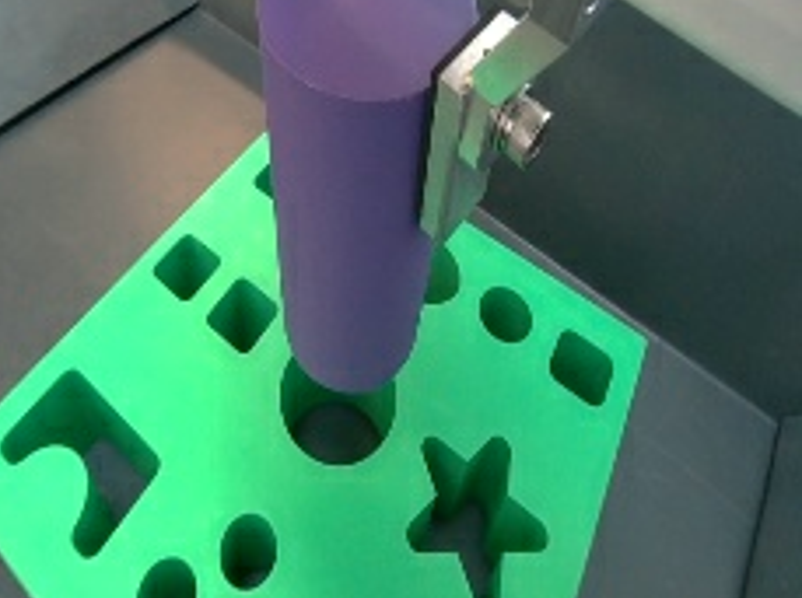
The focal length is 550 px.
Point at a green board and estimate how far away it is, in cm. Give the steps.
Pixel: (169, 487)
Edges: (48, 354), (578, 574)
Span in the image = √((578 − 48)² + (574 − 354)²) = 574 px
Real span ≈ 23.8 cm
Depth = focal length × real span / span in the image = 550 × 23.8 / 574 = 22.8 cm
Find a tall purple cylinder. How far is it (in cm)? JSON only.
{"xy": [355, 22], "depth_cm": 11.7}
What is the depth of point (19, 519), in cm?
21.2
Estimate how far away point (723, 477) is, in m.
0.286
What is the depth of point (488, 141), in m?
0.111
